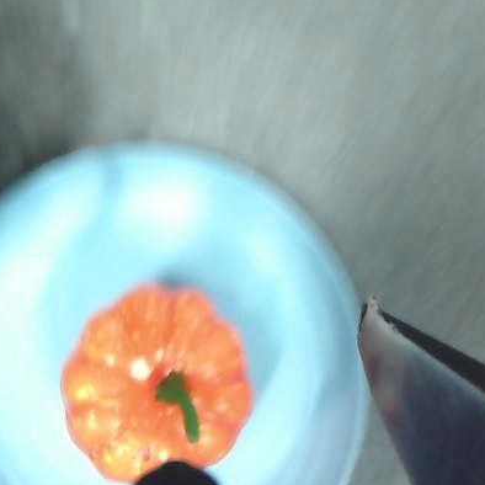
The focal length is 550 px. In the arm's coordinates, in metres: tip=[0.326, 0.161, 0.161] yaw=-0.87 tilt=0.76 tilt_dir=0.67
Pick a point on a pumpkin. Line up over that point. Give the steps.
Pumpkin: at (158, 390)
Where the gripper would land: (158, 362)
Gap right in the picture ≈ 0.000 m
Gap up in the picture ≈ -0.009 m
Picture right, in the arm's axes = (cos(yaw), sin(yaw)) = (cos(-0.87), sin(-0.87)) = (0.645, -0.764)
Picture up, in the arm's axes = (-sin(yaw), cos(yaw)) = (0.764, 0.645)
Move = gap right × picture right + gap up × picture up = 0.000 × (0.645, -0.764) + (-0.009) × (0.764, 0.645) = (-0.007, -0.006) m
Target = tip + move = (0.326, 0.161) + (-0.007, -0.006) = (0.319, 0.155) m
Distance to move = √((-0.007)² + (-0.006)²) = 0.009 m
Lined up before moving (within 0.02 m)? 0.009 < 0.02, so yes
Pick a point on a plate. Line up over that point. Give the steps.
Plate: at (134, 219)
Where the gripper would land: (158, 362)
Gap right in the picture ≈ -0.013 m
Gap up in the picture ≈ 0.078 m
Picture right, in the arm's axes = (cos(yaw), sin(yaw)) = (cos(-0.87), sin(-0.87)) = (0.645, -0.764)
Picture up, in the arm's axes = (-sin(yaw), cos(yaw)) = (0.764, 0.645)
Move = gap right × picture right + gap up × picture up = -0.013 × (0.645, -0.764) + 0.078 × (0.764, 0.645) = (0.051, 0.060) m
Target = tip + move = (0.326, 0.161) + (0.051, 0.060) = (0.377, 0.221) m
Distance to move = √(0.051² + 0.060²) = 0.079 m
Lined up before moving (within 0.02 m)? 0.079 ≥ 0.02, so no
